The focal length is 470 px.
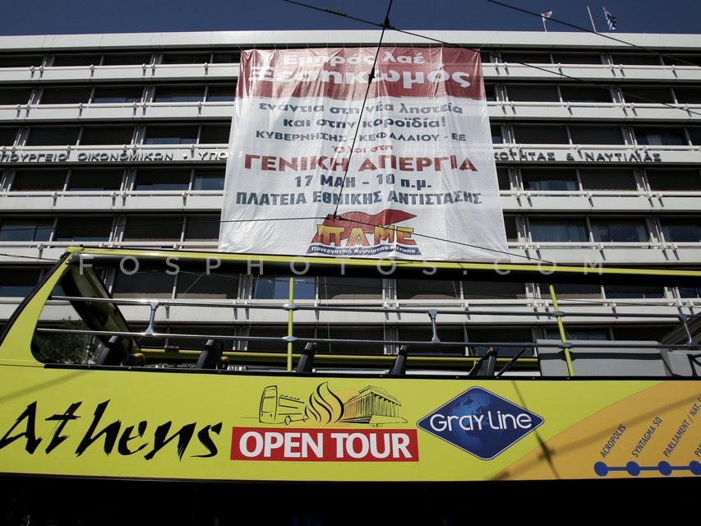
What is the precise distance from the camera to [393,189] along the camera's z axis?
10.1m

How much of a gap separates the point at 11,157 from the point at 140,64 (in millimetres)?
7252

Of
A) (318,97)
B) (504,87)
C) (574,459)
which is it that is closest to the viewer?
(574,459)

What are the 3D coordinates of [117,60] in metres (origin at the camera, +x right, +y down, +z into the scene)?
(-11.49, -10.01, 23.14)

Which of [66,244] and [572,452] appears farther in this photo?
[66,244]

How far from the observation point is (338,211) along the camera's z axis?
9.98 meters

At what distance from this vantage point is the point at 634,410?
14.7 ft

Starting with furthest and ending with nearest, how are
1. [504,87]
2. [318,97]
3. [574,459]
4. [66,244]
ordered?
[504,87]
[66,244]
[318,97]
[574,459]

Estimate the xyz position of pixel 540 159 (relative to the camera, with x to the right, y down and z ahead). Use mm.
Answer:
(8264, -4493, 20734)

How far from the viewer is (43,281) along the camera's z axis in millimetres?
4578

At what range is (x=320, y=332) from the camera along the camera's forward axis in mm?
17732

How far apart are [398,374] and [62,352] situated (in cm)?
353

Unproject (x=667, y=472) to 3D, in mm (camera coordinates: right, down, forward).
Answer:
(2800, 1847, 4224)

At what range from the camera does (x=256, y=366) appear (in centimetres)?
697

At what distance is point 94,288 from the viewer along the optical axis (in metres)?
5.49

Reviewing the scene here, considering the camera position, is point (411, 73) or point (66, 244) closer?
point (411, 73)

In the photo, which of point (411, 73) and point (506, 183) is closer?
point (411, 73)

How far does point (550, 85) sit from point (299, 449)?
23455 millimetres

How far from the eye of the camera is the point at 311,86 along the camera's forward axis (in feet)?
36.6

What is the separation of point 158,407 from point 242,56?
33.1ft

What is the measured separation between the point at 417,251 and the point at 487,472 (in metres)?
5.91

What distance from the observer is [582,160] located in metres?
20.8

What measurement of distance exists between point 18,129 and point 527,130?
23.3 m
